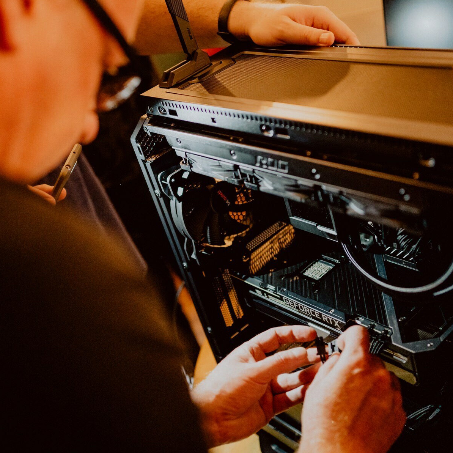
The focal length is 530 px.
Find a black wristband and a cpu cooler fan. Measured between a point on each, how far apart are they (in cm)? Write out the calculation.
Black wristband: pixel (226, 13), depth ≈ 63.8 cm
Cpu cooler fan: pixel (208, 208), depth ≈ 61.3 cm
Difference in the image plane ≈ 23.4 cm
Depth difference = 63.8 - 61.3 = 2.5 cm
Total distance = sqrt(difference in the image plane^2 + depth difference^2) = sqrt(23.4^2 + 2.5^2) = 23.5 cm
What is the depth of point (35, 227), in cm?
31.0
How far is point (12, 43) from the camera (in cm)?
33.4
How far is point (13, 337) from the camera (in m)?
0.295
